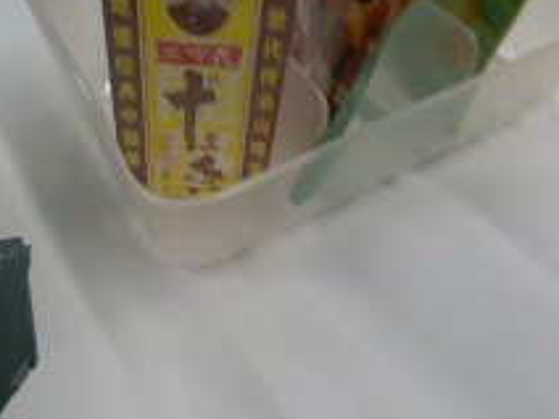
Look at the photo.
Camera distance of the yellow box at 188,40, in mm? It's 182 millimeters away.
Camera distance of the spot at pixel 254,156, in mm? It's 220 millimeters away.
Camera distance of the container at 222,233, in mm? It's 207 millimeters away.
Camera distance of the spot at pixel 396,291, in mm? It's 224 millimeters away.
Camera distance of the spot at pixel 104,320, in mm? It's 213 millimeters away.
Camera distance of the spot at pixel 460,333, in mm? It's 213 millimeters away.
